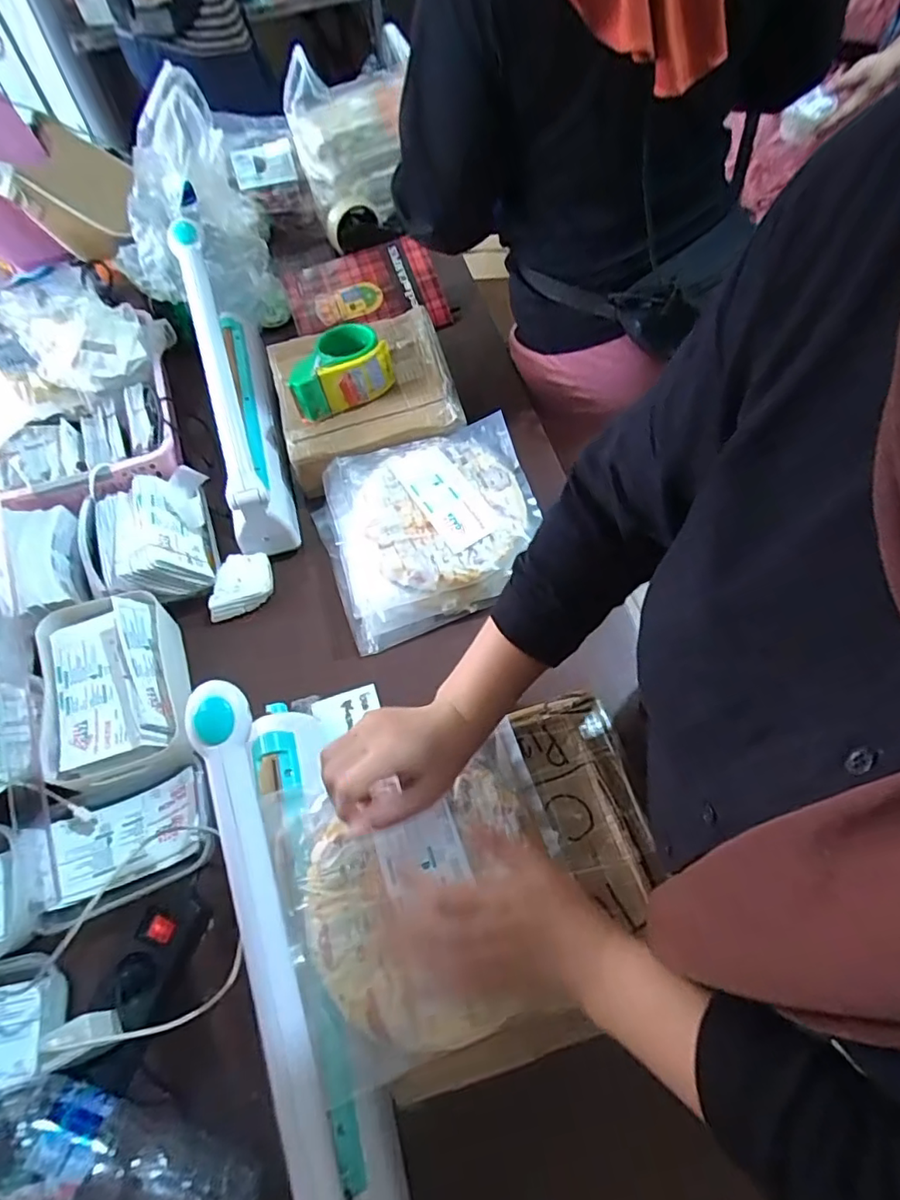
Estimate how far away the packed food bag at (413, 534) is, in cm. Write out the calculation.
Edges: (332, 567), (535, 497)
Real size ≈ 26.6 cm
Apparent size = √((535 - 332)² + (567 - 497)²) = 215 px
Focal length ≈ 570 px
Depth = focal length · real size / apparent size = 570 · 26.6 / 215 = 70.5 cm
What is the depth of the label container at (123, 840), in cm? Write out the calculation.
Edges: (198, 764), (40, 933)
Real size ≈ 22.6 cm
Apparent size = √((198 - 40)² + (933 - 764)²) = 231 px
Depth = focal length · real size / apparent size = 570 · 22.6 / 231 = 55.8 cm
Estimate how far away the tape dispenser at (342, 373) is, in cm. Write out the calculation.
Edges: (289, 391), (390, 349)
Real size ≈ 14.4 cm
Apparent size = √((390 - 289)² + (391 - 349)²) = 109 px
Depth = focal length · real size / apparent size = 570 · 14.4 / 109 = 75.3 cm
